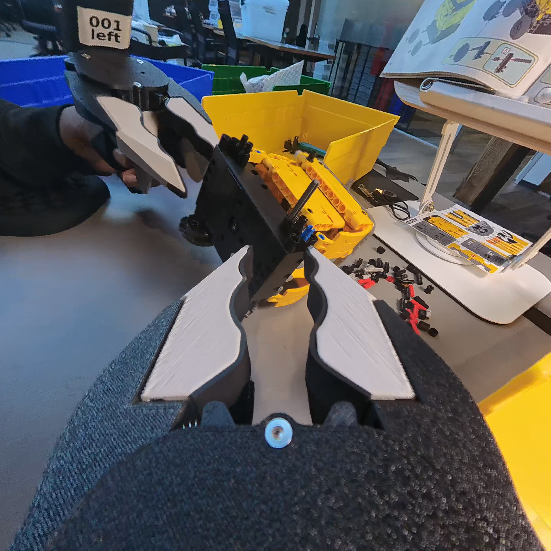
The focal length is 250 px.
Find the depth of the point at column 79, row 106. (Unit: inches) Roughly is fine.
7 inches.
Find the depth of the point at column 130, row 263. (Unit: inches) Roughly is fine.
10 inches.
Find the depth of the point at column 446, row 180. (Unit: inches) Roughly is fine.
99 inches.
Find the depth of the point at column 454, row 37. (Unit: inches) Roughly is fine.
9 inches.
